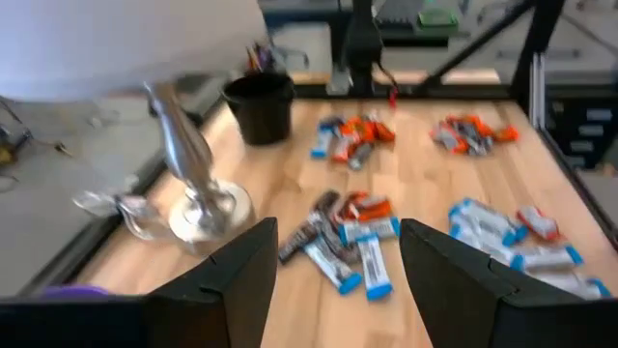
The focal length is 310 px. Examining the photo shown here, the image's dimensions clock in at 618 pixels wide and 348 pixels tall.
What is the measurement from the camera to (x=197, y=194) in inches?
17.61

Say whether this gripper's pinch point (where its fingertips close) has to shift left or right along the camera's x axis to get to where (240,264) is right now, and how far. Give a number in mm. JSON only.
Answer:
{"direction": "left", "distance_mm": 26}

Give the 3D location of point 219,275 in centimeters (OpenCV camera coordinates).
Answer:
(-1.9, 2.1, 6.6)

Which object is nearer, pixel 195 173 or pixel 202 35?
pixel 202 35

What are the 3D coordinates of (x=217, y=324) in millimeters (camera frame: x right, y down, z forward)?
(-16, 26, 54)

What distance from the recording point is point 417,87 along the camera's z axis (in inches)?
29.72

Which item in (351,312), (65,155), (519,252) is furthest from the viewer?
(65,155)

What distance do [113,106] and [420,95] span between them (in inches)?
118.14

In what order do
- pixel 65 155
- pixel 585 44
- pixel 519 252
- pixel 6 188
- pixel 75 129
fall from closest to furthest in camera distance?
pixel 519 252 < pixel 6 188 < pixel 65 155 < pixel 75 129 < pixel 585 44

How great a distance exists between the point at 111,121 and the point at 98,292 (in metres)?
2.870

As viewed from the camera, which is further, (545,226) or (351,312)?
(545,226)

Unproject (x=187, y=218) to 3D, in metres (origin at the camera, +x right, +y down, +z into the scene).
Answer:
(-0.184, 0.062, 0.464)

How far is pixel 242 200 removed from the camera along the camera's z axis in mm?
493

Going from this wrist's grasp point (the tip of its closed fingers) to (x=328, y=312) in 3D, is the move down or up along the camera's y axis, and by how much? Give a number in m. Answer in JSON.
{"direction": "down", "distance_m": 0.145}

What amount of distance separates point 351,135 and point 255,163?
0.201 meters

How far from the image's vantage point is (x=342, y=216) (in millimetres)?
476

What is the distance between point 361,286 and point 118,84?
1.112ft

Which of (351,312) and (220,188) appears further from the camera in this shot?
(220,188)

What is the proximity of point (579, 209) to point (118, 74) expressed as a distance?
0.603m

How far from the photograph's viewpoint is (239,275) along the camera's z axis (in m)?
0.066

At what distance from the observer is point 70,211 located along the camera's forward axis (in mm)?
1844

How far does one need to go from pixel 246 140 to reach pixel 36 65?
44.9 cm

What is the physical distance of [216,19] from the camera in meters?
0.255

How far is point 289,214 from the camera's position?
0.510 meters

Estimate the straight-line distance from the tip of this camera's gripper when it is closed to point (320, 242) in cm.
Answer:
34.3

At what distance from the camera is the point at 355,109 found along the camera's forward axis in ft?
2.466

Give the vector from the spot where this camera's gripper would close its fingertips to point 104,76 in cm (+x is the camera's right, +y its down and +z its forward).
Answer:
(-15.7, -9.0, 11.0)
